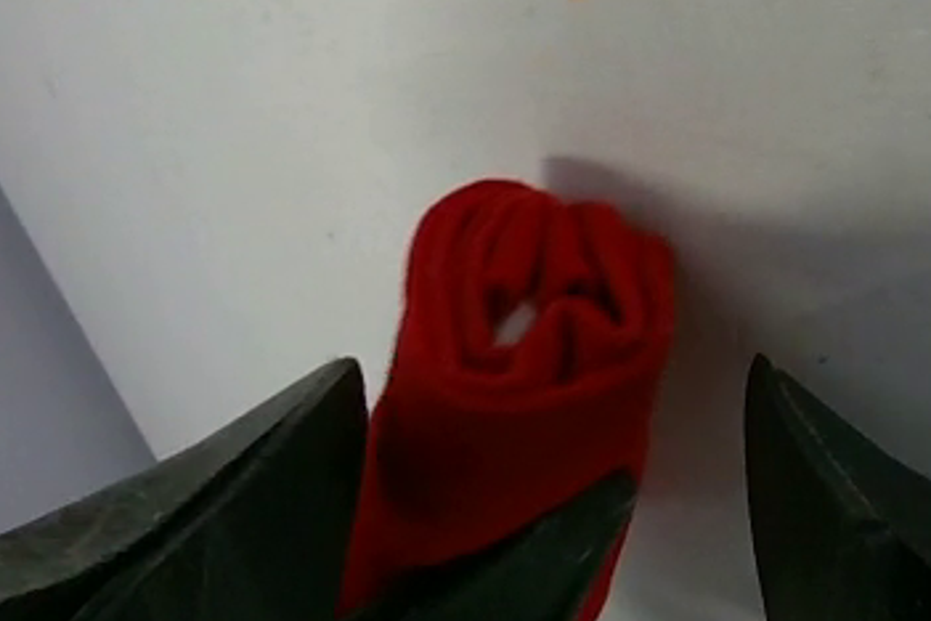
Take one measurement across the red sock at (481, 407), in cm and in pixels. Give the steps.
True size ≈ 4.2 cm
Endpoints: (384, 386), (646, 444)
Apparent size = sqrt((646 - 384)^2 + (444 - 386)^2) = 268 px
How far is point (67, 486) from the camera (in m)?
0.641
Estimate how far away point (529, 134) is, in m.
0.167
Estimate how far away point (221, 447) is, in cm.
11.0
